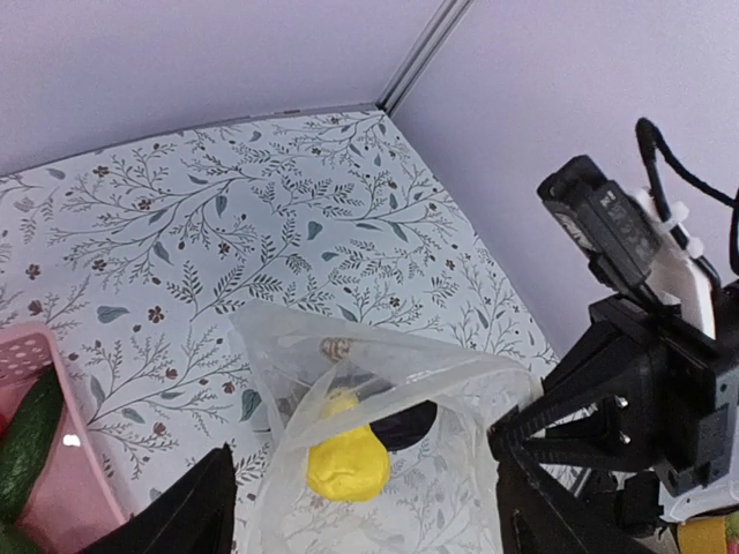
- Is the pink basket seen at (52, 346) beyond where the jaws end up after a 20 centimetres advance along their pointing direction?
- no
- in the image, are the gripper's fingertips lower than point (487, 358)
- yes
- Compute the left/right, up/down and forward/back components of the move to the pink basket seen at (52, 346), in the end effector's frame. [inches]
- 8.7 inches left, then 2.1 inches down, then 4.2 inches forward
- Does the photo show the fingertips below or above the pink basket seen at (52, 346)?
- below
